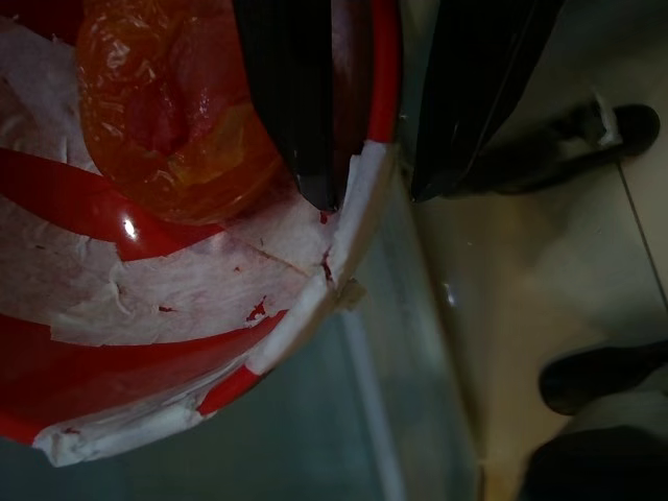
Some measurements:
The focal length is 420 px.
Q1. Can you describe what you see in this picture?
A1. Two dark gripper fingers reach over the rim of a red bowl patched with strips of white tape or paper, which holds a wrinkled orange-red object like a tomato, with a pale floor and dark shoes to the right.

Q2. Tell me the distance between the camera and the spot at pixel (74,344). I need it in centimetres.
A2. 13.2

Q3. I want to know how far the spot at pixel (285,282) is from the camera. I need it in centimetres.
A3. 12.4

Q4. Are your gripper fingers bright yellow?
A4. No, they are black.

